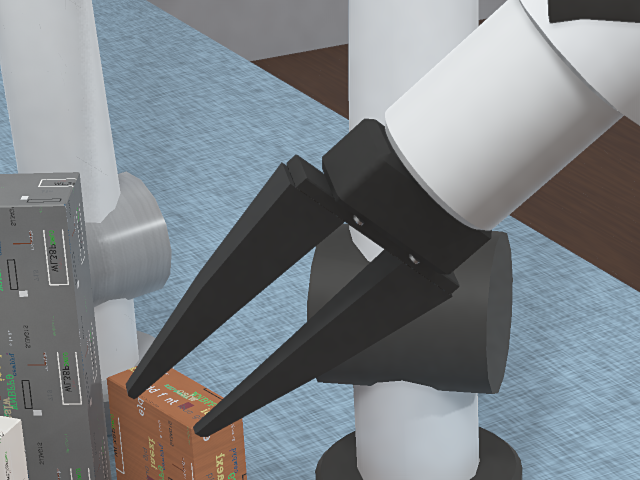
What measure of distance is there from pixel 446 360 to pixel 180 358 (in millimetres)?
499

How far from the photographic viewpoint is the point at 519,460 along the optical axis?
4.703 ft

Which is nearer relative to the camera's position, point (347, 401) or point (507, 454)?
point (507, 454)

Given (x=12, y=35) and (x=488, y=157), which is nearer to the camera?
(x=488, y=157)

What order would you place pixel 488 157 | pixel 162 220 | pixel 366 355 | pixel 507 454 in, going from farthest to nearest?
pixel 162 220 → pixel 507 454 → pixel 366 355 → pixel 488 157

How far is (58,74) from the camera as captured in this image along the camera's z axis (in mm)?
1480

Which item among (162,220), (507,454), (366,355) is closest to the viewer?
(366,355)

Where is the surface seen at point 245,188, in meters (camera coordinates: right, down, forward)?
(-0.069, -0.048, 1.980)

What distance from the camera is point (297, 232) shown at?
823mm

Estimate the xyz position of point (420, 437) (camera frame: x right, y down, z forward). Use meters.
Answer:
(0.065, 0.127, 1.376)

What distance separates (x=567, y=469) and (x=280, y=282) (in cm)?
38.8

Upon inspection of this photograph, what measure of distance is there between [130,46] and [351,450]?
1.02m

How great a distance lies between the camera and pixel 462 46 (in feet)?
2.65

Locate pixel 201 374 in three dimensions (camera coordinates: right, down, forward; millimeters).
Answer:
(-91, 103, 1642)

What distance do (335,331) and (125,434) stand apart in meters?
0.45

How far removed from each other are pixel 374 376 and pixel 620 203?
2.58 m

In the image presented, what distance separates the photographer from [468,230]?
83.5 centimetres

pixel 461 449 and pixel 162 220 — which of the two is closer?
pixel 461 449

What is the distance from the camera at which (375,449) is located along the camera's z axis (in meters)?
1.39

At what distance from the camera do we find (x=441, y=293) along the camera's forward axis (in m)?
0.86

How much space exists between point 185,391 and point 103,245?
0.908 feet

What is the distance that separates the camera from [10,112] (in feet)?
4.94

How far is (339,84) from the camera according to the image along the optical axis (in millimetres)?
4550
